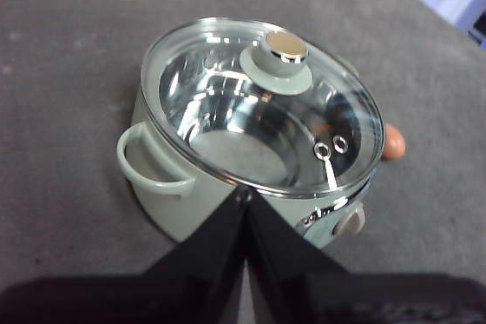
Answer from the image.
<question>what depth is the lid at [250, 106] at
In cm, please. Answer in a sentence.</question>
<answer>From where the picture was taken, the lid at [250, 106] is about 48.6 centimeters away.</answer>
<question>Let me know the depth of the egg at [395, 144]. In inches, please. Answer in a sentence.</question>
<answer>The distance between the lens and the egg at [395, 144] is 21.6 inches.</answer>
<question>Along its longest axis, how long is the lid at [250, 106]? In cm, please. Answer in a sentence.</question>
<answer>The estimated length of the lid at [250, 106] is 23.2 centimeters.</answer>
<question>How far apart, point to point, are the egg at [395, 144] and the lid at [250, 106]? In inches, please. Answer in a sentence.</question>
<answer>In the real scene, the egg at [395, 144] and the lid at [250, 106] are separated by 8.6 inches, point to point.</answer>
